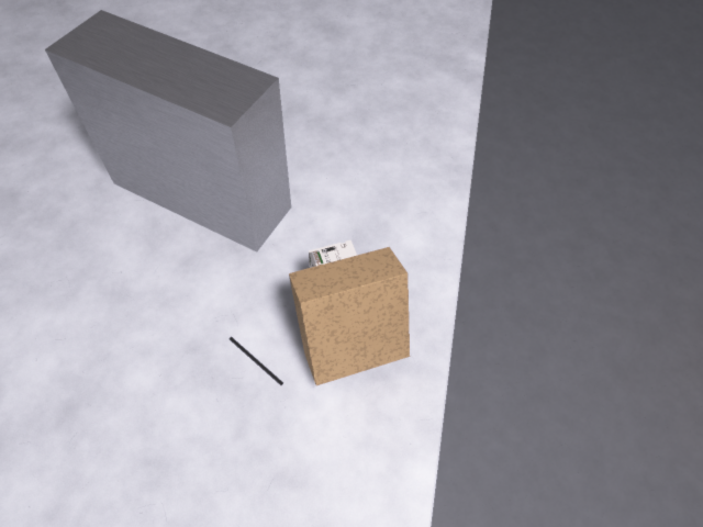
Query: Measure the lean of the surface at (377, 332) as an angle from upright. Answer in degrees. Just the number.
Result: 21
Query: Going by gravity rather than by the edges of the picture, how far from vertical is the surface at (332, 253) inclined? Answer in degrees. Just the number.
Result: 90
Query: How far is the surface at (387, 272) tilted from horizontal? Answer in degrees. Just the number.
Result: 19
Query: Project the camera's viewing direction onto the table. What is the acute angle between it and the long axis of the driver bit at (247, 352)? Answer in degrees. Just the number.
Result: 52
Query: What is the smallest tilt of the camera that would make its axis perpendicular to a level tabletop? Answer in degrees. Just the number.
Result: 33
